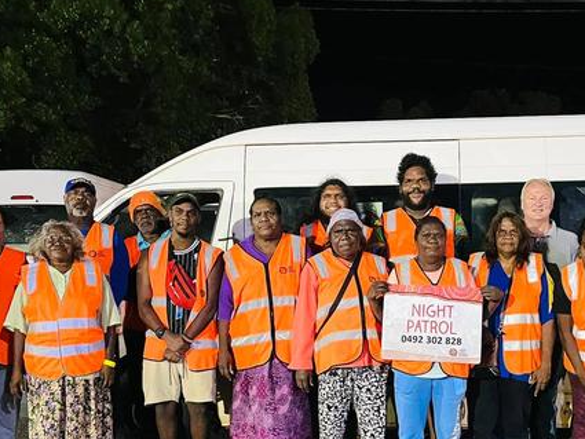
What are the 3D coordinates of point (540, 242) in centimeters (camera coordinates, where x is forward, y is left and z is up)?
(517, -174, -16)

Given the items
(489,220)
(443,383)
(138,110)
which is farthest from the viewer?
(138,110)

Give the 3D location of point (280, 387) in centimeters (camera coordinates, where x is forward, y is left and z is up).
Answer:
(467, 8, -105)

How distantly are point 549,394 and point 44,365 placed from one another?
3.19 meters

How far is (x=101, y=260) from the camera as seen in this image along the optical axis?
17.3ft

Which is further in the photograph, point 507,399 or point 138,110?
point 138,110

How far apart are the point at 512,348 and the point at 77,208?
3.19 metres

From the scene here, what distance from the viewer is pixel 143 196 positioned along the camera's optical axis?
225 inches

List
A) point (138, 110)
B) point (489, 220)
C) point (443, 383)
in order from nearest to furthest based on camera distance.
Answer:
point (443, 383)
point (489, 220)
point (138, 110)

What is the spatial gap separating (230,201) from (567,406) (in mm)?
2961

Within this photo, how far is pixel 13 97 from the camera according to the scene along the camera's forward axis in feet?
43.7

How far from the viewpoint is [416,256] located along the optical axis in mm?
4667

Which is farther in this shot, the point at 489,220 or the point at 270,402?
the point at 489,220

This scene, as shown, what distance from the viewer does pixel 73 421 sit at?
4.61 metres

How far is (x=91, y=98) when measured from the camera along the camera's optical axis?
46.7 ft

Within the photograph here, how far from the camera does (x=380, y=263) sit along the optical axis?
461 centimetres

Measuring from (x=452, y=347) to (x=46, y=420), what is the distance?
2.51 metres

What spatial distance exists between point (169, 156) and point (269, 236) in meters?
10.8

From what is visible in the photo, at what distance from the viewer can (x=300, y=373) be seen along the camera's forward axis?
4565 mm

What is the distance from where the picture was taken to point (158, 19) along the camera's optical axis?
46.5 ft

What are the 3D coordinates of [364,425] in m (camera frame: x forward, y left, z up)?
(4.50, -0.43, -1.25)

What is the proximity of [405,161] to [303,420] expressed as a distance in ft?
6.28
